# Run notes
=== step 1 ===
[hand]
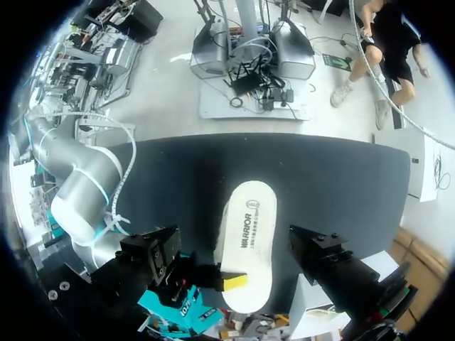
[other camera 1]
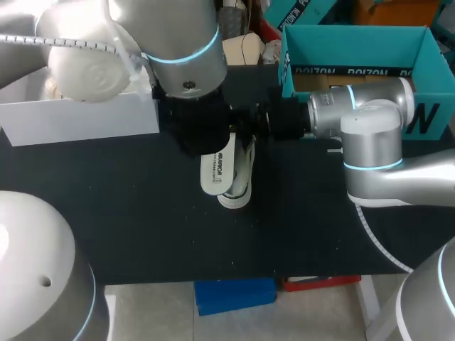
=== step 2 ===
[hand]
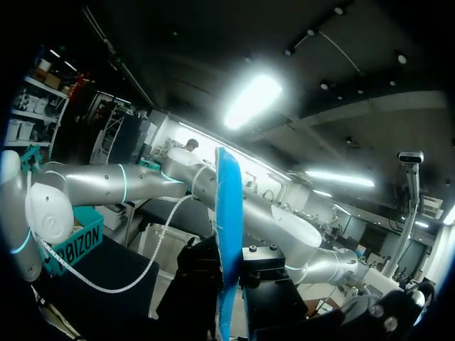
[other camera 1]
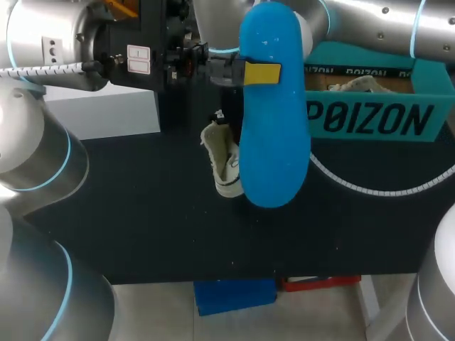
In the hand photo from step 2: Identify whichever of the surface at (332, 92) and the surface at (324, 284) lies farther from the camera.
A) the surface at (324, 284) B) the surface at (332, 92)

A

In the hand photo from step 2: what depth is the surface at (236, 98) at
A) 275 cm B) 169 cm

A

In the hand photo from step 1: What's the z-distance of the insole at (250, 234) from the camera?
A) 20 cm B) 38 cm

A

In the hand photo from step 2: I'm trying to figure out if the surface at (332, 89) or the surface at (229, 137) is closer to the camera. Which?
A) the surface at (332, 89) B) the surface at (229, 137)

A

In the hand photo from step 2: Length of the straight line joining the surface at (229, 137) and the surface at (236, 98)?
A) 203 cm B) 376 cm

A

